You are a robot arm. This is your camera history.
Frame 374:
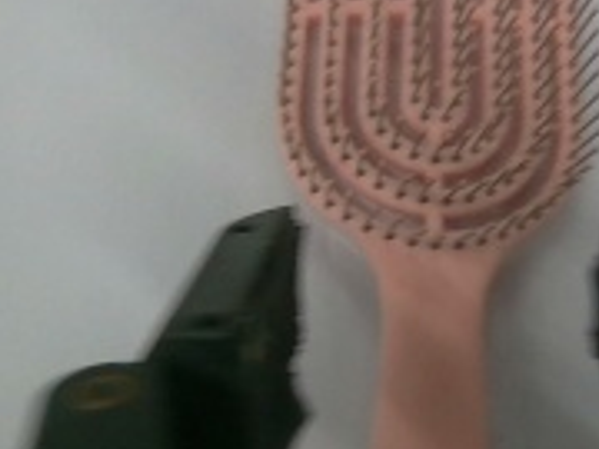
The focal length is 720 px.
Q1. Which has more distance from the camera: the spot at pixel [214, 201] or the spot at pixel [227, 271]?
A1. The spot at pixel [214, 201]

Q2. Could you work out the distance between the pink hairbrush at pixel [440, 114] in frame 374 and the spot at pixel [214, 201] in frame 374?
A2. Approx. 5.6 cm

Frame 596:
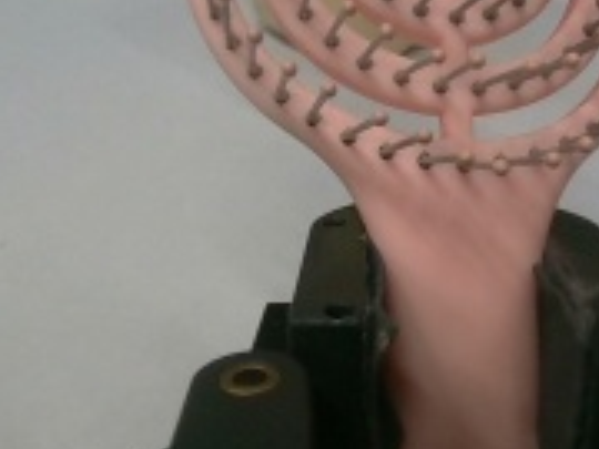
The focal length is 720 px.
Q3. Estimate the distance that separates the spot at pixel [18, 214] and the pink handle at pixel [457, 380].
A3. Approx. 21.0 cm

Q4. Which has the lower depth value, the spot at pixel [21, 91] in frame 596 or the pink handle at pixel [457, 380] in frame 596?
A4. The pink handle at pixel [457, 380] in frame 596

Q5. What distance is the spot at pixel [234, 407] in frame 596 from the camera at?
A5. Approx. 6.9 cm

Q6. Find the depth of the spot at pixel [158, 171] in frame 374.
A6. Approx. 17.4 cm

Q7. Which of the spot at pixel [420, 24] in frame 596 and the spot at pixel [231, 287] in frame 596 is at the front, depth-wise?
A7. The spot at pixel [420, 24] in frame 596

